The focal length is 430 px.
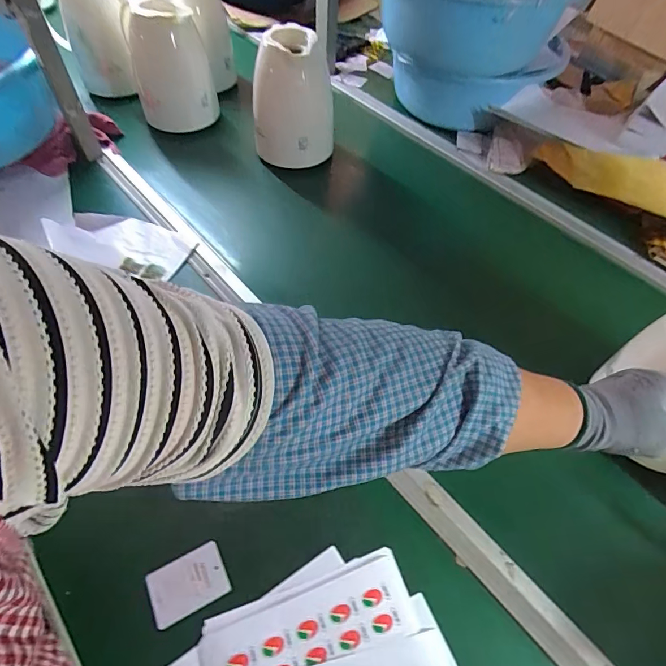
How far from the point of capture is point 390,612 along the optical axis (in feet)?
1.343

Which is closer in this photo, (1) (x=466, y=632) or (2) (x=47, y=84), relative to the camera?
(1) (x=466, y=632)

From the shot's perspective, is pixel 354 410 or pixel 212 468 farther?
pixel 354 410

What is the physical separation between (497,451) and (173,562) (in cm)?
33.1

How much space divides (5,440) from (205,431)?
0.081m

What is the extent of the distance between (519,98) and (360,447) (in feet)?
2.468

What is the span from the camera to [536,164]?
2.544ft

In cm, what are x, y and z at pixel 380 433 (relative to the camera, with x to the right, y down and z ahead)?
(3.2, 6.8, 29.1)

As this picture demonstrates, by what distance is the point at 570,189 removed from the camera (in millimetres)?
749

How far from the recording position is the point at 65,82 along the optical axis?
27.04 inches

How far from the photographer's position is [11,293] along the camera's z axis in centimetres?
15.9

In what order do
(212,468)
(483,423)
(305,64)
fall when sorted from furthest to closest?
(305,64)
(483,423)
(212,468)

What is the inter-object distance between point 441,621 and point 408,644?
4.0 centimetres

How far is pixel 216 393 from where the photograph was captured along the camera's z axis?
0.702ft

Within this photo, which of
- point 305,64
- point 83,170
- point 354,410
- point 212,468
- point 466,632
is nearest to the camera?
point 212,468

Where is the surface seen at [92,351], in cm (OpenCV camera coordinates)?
(-9.5, 0.8, 17.2)

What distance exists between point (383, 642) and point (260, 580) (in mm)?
127

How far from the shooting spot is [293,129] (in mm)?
728

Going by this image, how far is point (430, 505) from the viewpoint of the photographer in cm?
47.5

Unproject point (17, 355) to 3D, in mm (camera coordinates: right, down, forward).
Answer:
(-111, 8, 154)

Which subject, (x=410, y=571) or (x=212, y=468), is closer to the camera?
(x=212, y=468)

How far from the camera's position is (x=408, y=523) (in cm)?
46.3

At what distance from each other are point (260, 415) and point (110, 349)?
0.083 metres
